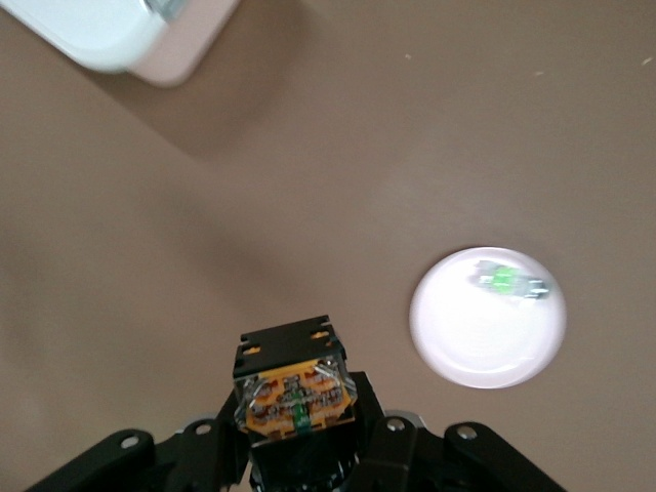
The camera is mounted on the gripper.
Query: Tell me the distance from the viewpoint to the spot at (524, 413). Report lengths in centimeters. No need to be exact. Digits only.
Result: 53
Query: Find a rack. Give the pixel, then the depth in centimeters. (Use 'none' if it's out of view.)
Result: none
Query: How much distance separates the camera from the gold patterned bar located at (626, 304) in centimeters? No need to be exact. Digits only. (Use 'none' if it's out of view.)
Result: none
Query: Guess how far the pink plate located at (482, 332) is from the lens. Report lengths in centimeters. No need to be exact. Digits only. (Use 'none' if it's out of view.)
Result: 52
